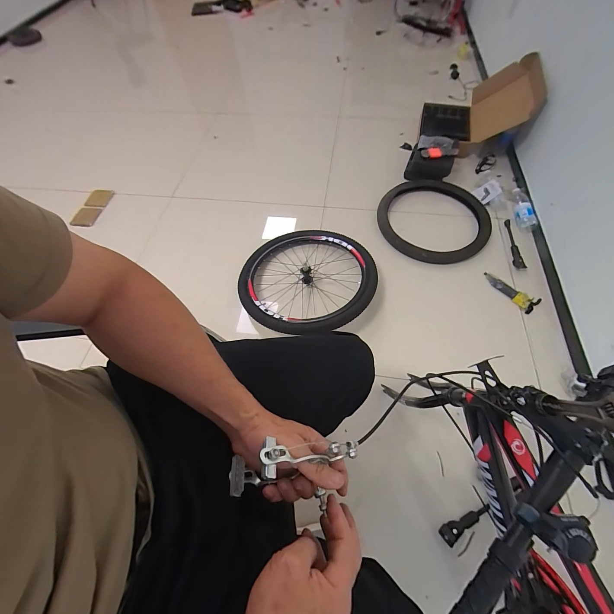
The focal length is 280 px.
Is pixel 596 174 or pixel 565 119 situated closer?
pixel 596 174

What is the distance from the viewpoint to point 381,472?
0.84 metres

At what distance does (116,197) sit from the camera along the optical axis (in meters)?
1.51

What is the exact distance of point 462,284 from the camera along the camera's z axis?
108.5 centimetres

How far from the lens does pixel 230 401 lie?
0.33 metres

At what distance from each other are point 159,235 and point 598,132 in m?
2.03

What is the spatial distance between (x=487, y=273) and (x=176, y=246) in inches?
65.94

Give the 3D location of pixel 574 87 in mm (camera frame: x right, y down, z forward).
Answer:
(966, -795, 996)

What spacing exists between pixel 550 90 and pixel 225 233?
5.288ft

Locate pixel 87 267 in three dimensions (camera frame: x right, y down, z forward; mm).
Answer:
(-211, -38, 265)

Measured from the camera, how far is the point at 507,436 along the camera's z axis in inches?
17.68

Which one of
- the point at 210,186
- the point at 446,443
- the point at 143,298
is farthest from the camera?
the point at 210,186

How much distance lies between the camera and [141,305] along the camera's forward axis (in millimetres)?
297

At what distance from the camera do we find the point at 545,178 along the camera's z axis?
1105 mm

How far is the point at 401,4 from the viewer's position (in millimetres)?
1777

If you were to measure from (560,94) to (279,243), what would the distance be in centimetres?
121.9

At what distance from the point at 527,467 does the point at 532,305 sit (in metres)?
0.77

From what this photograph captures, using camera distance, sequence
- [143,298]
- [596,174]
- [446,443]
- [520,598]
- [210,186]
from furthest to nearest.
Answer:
[210,186]
[596,174]
[446,443]
[520,598]
[143,298]

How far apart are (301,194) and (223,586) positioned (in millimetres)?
1427

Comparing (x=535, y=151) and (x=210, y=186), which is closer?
(x=535, y=151)

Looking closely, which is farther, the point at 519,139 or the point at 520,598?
the point at 519,139

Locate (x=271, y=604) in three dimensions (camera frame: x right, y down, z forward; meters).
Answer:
(-0.030, 0.253, 0.234)

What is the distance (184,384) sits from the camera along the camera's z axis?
1.025ft
